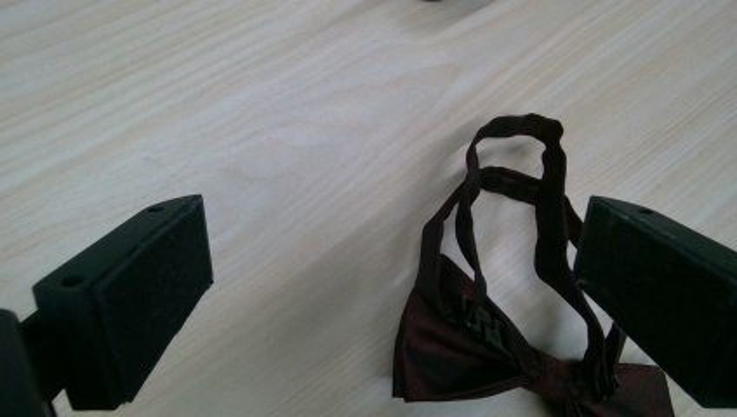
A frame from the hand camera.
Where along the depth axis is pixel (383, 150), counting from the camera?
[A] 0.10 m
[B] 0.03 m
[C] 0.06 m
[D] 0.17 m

[D]

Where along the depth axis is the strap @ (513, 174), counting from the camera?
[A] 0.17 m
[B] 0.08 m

[A]

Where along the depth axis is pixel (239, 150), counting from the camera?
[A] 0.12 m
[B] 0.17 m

[B]

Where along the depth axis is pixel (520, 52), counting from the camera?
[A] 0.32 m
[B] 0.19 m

[B]

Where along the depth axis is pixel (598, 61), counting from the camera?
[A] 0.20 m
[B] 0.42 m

[A]

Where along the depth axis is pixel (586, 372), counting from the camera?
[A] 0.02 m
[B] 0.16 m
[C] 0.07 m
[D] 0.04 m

[B]

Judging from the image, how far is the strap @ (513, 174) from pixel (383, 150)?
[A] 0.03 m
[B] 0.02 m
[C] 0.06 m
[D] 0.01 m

[C]

